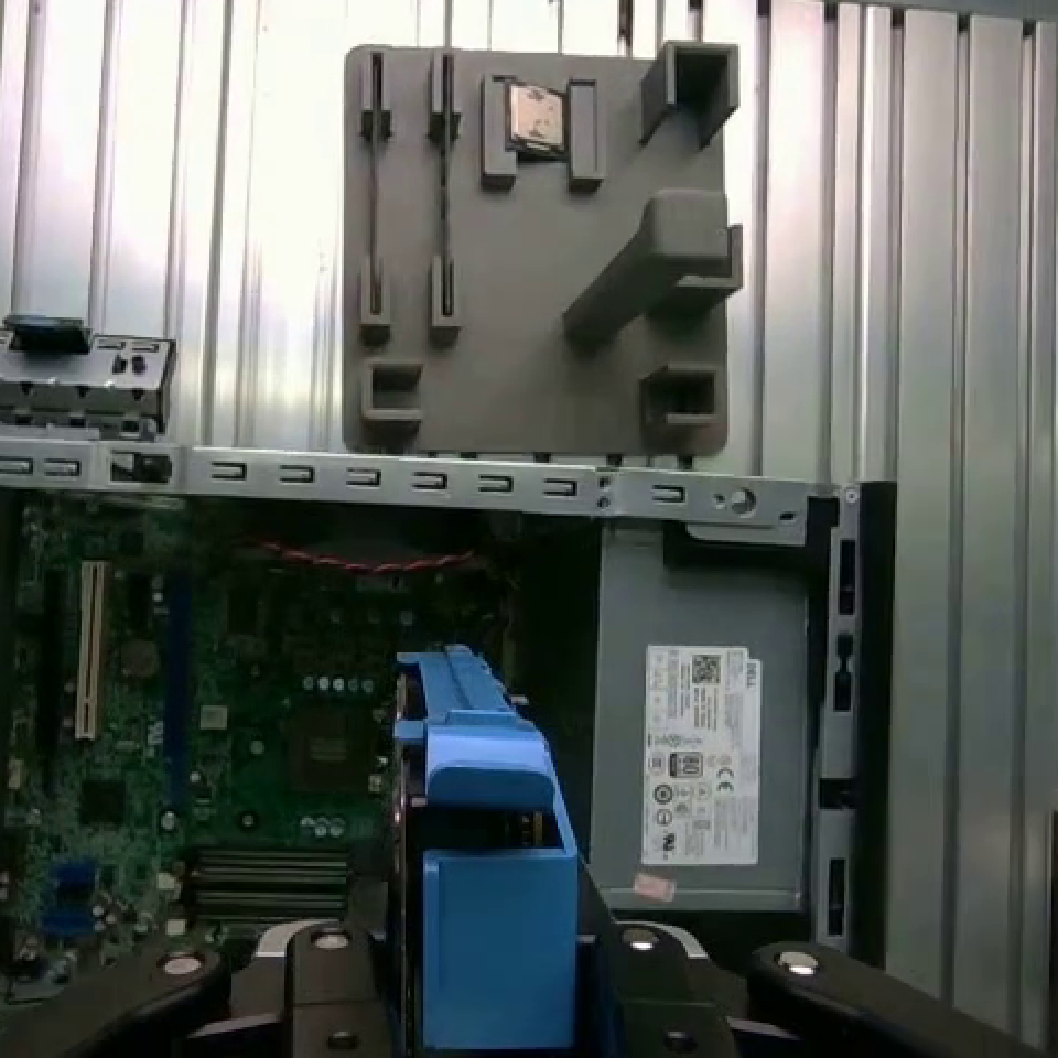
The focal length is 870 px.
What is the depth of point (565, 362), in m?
0.465
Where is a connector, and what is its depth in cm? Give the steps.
Location: (95, 571)
Opposite edges: (86, 740), (96, 564)
Size in pixels = √((96 - 86)² + (740 - 564)²) = 176 px
Real size ≈ 8.5 cm
Depth = focal length × real size / size in pixels = 870 × 8.5 / 176 = 42.0 cm
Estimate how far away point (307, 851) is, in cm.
43.3
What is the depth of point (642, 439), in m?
0.469
